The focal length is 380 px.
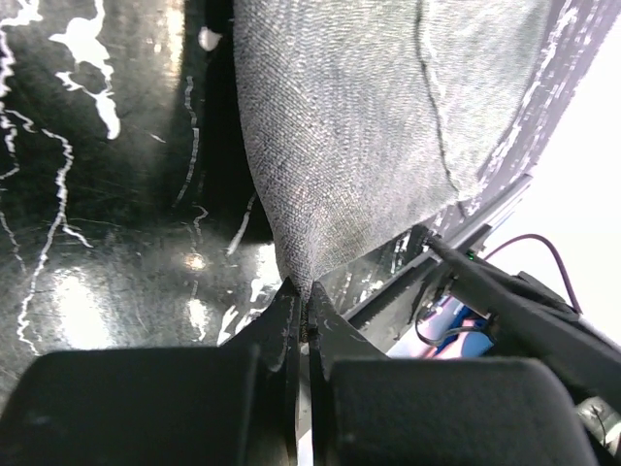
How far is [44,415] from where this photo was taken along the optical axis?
1.19 inches

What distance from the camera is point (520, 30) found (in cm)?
24.7

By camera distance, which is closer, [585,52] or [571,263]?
[585,52]

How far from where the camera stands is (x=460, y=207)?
0.392 m

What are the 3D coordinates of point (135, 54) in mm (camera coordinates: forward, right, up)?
(88, -41, 42)

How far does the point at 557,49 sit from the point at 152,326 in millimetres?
424

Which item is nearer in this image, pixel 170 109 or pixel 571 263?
pixel 170 109

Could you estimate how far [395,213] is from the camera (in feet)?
0.776

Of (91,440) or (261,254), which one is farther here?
(261,254)

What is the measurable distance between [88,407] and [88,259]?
88 mm

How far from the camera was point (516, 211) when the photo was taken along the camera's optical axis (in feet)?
2.363

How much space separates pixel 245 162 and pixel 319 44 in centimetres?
4.7

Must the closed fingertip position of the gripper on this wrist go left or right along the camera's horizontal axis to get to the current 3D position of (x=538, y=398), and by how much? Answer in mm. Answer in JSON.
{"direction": "right", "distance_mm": 21}

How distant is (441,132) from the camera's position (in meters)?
0.228

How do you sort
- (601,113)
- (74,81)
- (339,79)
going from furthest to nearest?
(601,113) > (339,79) > (74,81)

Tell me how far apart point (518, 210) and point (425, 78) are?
2.070 feet

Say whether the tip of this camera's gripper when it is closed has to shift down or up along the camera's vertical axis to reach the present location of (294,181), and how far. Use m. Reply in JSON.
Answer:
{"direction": "up", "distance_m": 0.039}

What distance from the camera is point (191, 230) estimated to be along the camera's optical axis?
130 mm

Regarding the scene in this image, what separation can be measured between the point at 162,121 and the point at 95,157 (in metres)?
0.019

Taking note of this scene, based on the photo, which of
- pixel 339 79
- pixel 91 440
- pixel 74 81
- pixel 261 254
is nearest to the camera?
pixel 91 440

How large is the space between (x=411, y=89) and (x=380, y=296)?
0.224 meters

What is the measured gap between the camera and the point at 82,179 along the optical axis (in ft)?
0.306

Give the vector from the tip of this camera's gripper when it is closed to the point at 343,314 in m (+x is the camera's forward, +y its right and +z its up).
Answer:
(0.144, 0.027, -0.041)

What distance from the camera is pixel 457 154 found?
26.2 centimetres

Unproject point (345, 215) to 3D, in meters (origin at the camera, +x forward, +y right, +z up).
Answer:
(0.185, 0.017, 0.011)

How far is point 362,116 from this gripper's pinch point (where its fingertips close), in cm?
7.7

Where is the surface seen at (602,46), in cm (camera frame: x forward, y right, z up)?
(52.2, 40.4, 26.5)
